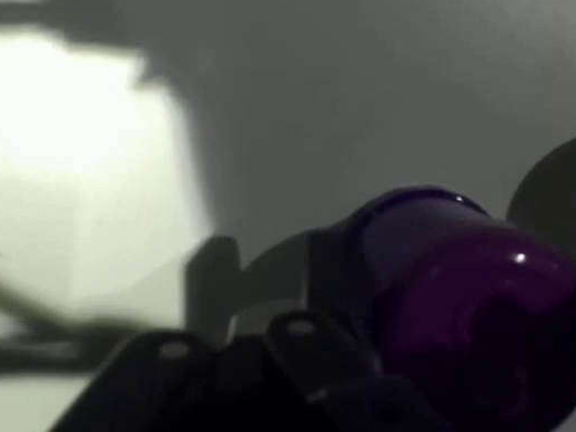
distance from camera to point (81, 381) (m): 0.205
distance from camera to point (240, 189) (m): 0.200
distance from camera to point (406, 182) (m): 0.204
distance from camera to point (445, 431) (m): 0.094
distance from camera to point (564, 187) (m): 0.209
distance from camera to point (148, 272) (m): 0.201
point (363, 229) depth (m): 0.192
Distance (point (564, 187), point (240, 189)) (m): 0.084
